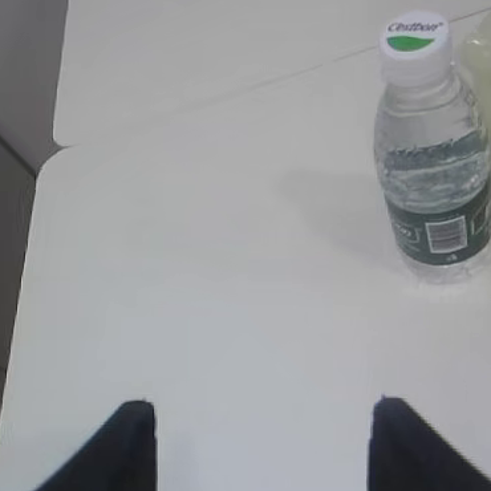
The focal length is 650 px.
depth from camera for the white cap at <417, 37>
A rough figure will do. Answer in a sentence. From the lens, the white cap at <417, 37> is about 28 cm away.
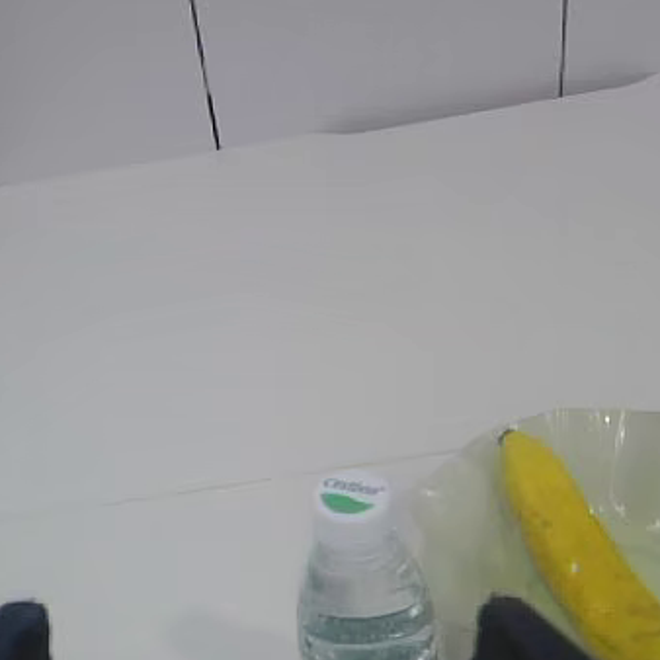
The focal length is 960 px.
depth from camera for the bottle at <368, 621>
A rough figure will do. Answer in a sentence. From the lens, the bottle at <368, 621> is about 38 cm away.
